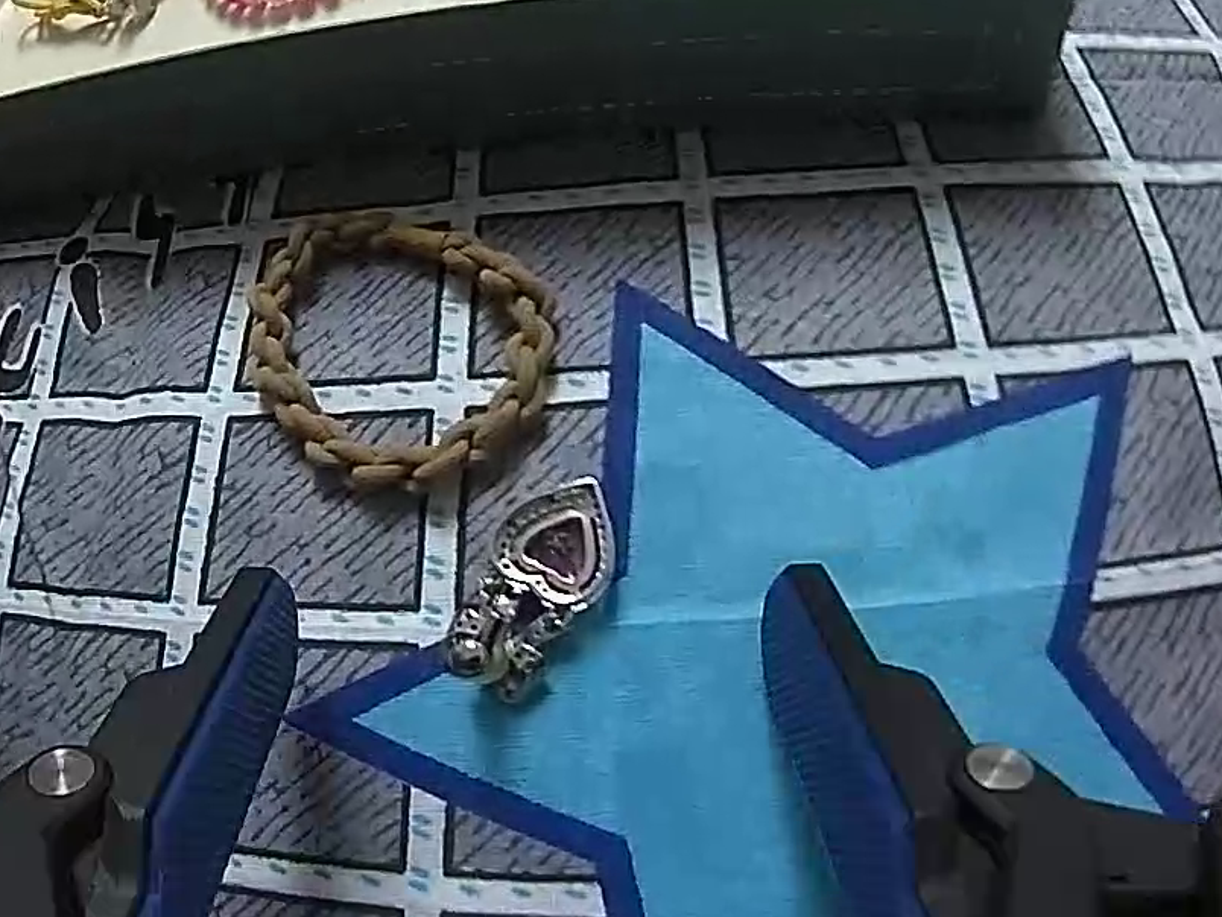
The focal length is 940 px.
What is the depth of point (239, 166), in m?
0.188
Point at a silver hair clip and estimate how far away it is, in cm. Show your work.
Position in the image: (554, 558)
Opposite edges: (488, 684), (596, 482)
Size in the image = √((596 − 488)² + (684 − 482)²) = 229 px
Real size ≈ 3.3 cm
Depth = focal length × real size / size in the image = 940 × 3.3 / 229 = 13.5 cm
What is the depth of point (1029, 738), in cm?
10.8
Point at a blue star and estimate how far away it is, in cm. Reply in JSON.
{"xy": [959, 531], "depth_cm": 12.5}
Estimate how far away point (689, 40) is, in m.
0.154
